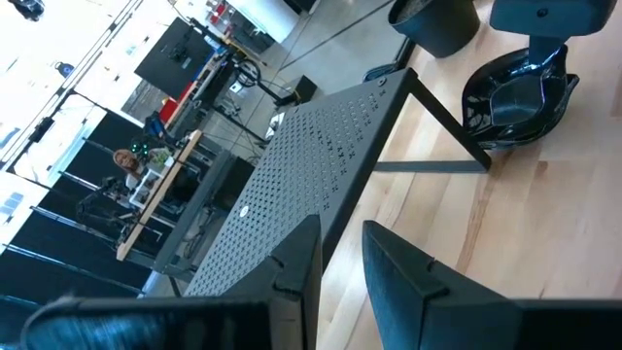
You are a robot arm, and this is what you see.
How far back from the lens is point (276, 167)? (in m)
approx. 0.374m
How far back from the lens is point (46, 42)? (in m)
approx. 3.813m
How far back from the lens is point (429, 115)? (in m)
approx. 0.457m
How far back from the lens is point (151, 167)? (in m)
approx. 2.756m
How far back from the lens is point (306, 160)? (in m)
approx. 0.322m
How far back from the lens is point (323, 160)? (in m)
approx. 0.293m
